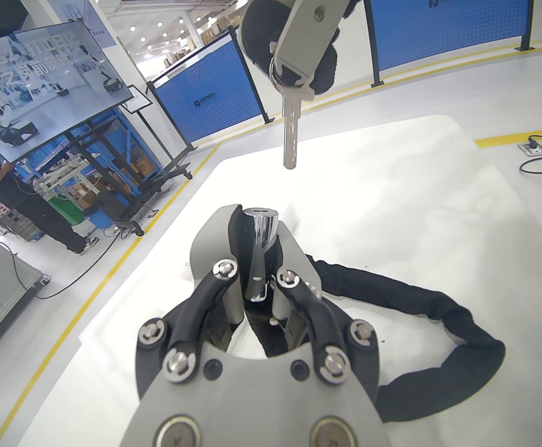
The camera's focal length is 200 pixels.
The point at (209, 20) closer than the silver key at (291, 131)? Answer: No.
